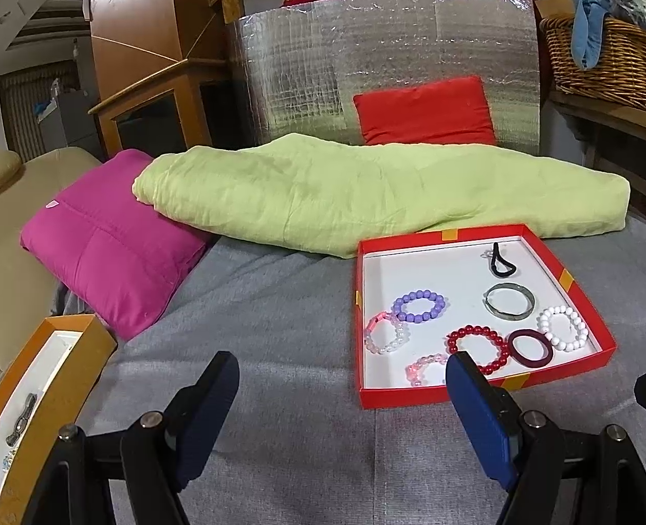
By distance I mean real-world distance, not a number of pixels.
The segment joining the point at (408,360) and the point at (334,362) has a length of 7.6 cm.
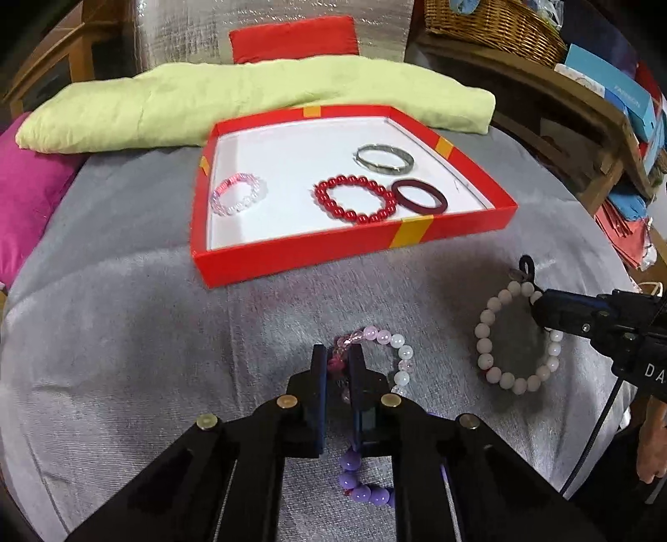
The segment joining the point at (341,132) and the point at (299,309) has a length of 26.1 cm.
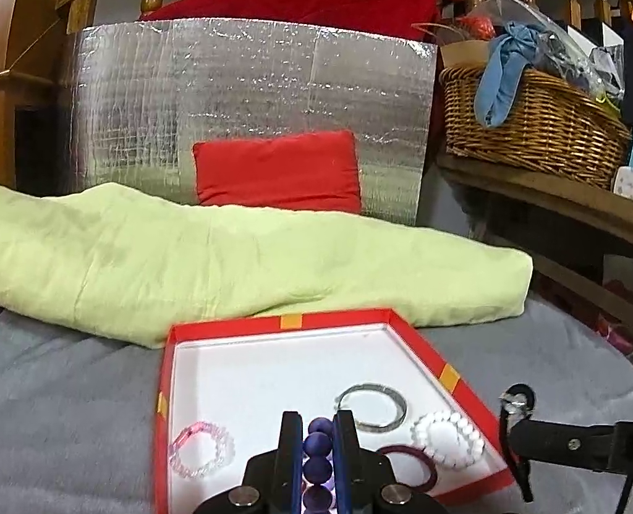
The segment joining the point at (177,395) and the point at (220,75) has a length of 83.5 cm.
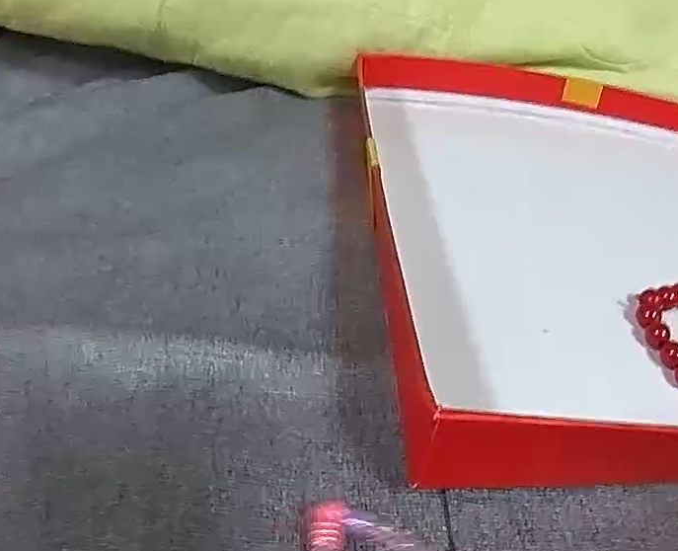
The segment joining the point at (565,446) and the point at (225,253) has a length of 13.9 cm.
